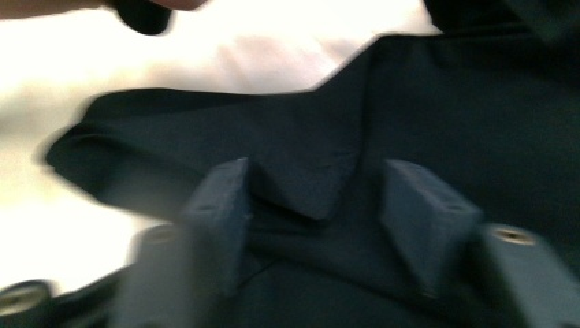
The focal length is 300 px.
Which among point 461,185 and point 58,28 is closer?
point 461,185

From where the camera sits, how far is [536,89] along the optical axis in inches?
5.88

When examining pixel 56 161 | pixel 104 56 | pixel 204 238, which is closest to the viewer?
pixel 204 238

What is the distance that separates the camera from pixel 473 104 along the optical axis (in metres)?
0.14

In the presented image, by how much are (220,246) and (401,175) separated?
55 mm

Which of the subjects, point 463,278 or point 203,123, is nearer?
point 463,278

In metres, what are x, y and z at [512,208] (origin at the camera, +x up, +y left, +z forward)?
(-0.015, -0.077, 0.102)

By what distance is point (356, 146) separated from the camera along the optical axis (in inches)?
5.07

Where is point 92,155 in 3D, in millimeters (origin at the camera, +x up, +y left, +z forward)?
(4, 87, 131)

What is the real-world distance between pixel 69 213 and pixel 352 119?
0.429ft

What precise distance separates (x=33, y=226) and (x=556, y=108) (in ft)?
0.80

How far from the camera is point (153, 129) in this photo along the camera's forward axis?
0.450ft

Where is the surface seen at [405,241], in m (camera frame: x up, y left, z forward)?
(-0.022, -0.033, 0.084)

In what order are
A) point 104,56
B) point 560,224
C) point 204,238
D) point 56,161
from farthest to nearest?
point 104,56 → point 56,161 → point 560,224 → point 204,238

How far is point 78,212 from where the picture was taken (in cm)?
12.0

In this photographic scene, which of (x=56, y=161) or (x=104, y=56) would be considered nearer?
(x=56, y=161)

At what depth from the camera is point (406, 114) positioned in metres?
0.15

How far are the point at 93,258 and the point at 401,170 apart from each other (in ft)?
0.41

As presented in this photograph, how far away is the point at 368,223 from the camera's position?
100 millimetres

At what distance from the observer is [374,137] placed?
0.14m

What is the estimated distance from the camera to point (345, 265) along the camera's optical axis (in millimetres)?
88

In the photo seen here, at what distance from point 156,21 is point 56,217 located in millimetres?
97

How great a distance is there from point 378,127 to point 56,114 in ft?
0.57
